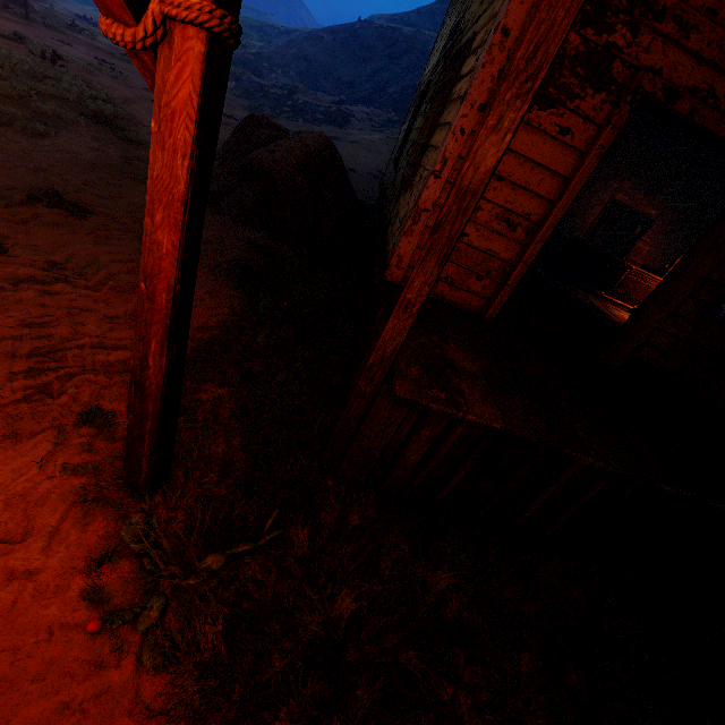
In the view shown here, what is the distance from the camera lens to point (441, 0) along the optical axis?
141 ft

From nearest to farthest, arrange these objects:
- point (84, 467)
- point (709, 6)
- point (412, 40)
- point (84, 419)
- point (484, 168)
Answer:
point (484, 168) → point (84, 467) → point (84, 419) → point (709, 6) → point (412, 40)

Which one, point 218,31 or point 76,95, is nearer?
point 218,31

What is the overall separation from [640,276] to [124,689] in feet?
36.8

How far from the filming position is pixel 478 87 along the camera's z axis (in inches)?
116

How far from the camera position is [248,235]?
20.3ft

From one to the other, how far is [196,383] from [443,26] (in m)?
11.4

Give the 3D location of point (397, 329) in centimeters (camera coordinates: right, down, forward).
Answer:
(20, -20, 212)

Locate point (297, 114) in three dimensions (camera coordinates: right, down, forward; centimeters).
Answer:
(-459, -1744, 2555)

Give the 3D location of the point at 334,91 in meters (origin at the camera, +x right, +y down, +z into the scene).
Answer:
(-2.53, -24.70, 33.00)

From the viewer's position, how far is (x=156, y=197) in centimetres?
127

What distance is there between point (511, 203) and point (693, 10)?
1694 mm

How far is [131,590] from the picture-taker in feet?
5.79

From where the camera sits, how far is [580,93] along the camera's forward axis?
2.97m

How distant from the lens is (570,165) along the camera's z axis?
128 inches

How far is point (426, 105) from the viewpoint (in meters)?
6.31

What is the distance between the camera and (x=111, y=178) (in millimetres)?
5879

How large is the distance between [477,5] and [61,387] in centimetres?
599

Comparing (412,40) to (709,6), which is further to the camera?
(412,40)

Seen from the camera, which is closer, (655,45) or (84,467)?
(84,467)

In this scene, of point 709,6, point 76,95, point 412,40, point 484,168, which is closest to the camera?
point 484,168

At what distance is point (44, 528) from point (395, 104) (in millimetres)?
33677

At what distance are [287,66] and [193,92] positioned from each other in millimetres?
42030
